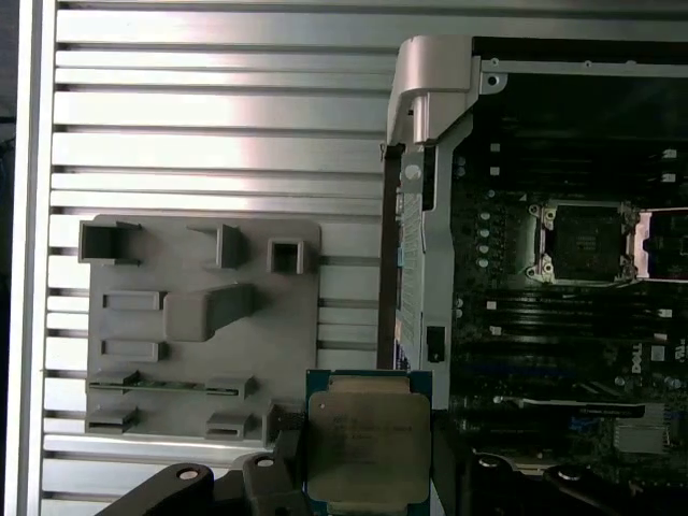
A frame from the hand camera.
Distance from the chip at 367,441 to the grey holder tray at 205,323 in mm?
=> 149
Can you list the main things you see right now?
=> I can see a processor between my gripper fingers, a grey holder tray, a computer case with a motherboard inside, and a ridged metal surface.
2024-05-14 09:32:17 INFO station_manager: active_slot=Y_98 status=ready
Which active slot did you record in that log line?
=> Y_98
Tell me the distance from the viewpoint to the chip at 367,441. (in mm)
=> 147
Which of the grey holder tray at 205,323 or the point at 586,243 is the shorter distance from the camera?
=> grey holder tray
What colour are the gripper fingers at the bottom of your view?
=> Black
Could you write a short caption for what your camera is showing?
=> A robot gripper holds a processor beside an open computer on a metal workbench.
